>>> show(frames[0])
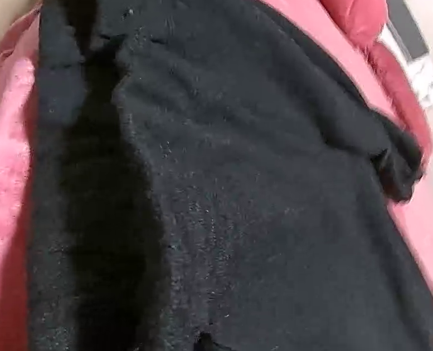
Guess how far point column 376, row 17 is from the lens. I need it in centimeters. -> About 106.8 centimeters
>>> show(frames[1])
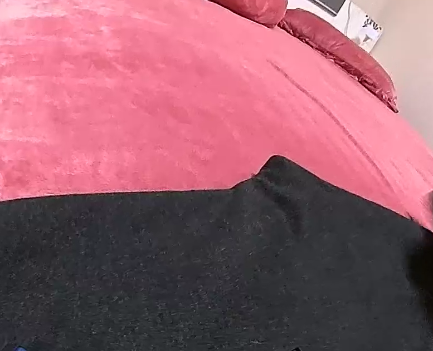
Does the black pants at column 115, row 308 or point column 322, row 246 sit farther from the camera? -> Point column 322, row 246
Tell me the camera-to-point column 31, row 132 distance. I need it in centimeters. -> About 22.2 centimeters
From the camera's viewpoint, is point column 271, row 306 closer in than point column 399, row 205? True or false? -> True
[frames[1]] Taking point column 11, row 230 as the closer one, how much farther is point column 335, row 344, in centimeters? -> About 5.2 centimeters
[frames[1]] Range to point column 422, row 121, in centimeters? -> About 195.7 centimeters
